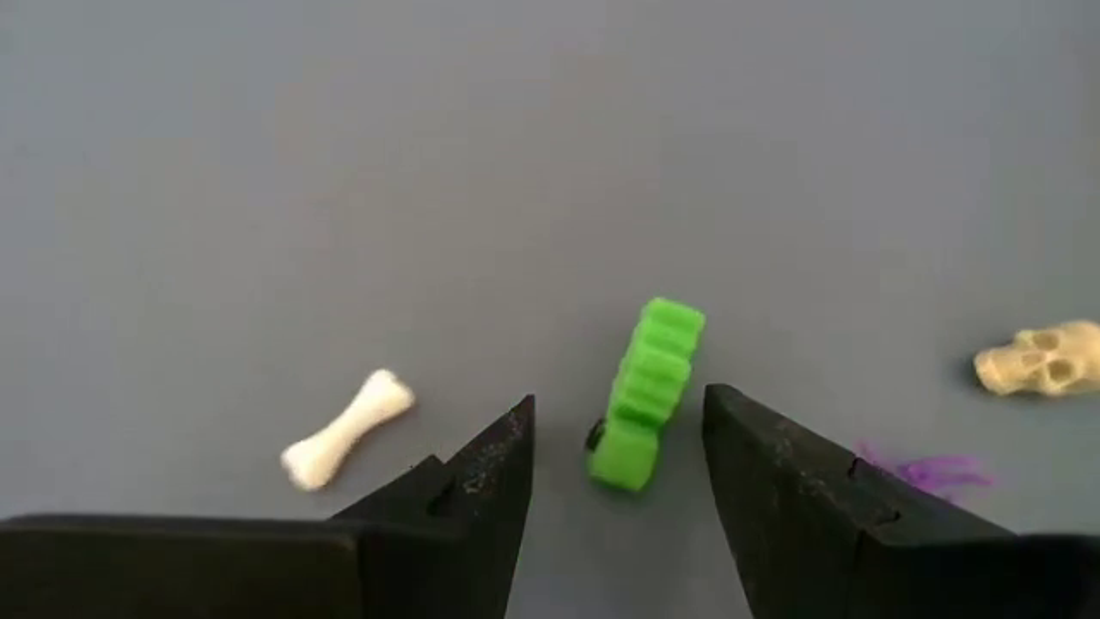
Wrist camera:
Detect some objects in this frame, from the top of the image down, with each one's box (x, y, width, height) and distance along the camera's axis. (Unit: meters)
green caterpillar toy: [588, 297, 117, 195]; 0.100 m
beige skull toy: [975, 322, 125, 75]; 0.108 m
white bone toy: [280, 370, 134, 120]; 0.101 m
purple spider toy: [858, 442, 135, 62]; 0.110 m

